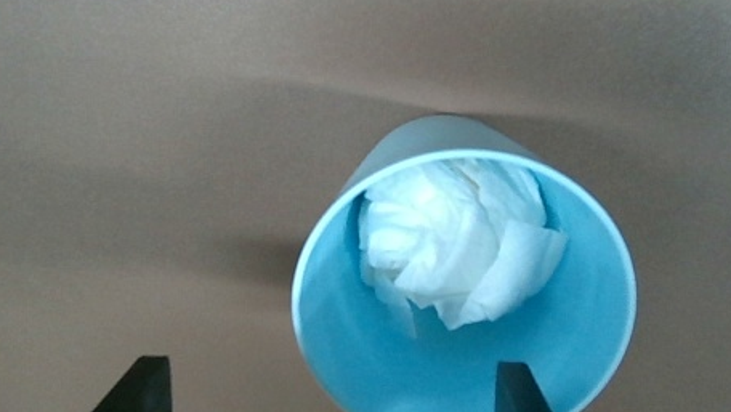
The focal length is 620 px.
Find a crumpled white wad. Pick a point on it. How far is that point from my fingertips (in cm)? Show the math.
Where the fingertips would meet: pixel (333, 400), depth ~ 16.4 cm
Crumpled white wad: pixel (460, 239), depth ~ 17.1 cm
Ahead = object depth - fingertip depth = 17.1 - 16.4 = 0.7 cm
Right of the fingertips ~ 3.5 cm
Down from the fingertips ~ -4.2 cm
Distance = sqrt(ahead**2 + right**2 + down**2) = sqrt(0.7**2 + 3.5**2 + (-4.2)**2) = 5.5 cm
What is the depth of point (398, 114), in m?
0.21
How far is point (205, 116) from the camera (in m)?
0.21
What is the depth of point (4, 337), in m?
0.24
